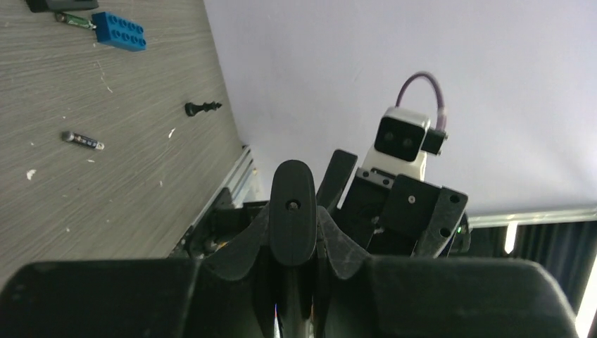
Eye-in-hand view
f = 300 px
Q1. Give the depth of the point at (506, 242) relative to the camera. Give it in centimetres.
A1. About 377.8 centimetres

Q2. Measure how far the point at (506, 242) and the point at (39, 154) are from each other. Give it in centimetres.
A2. About 460.7 centimetres

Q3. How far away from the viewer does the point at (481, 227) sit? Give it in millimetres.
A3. About 963 millimetres

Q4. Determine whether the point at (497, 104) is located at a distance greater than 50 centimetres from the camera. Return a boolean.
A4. True

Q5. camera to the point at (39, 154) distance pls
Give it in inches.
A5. About 10.9 inches

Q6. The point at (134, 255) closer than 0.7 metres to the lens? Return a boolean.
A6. True

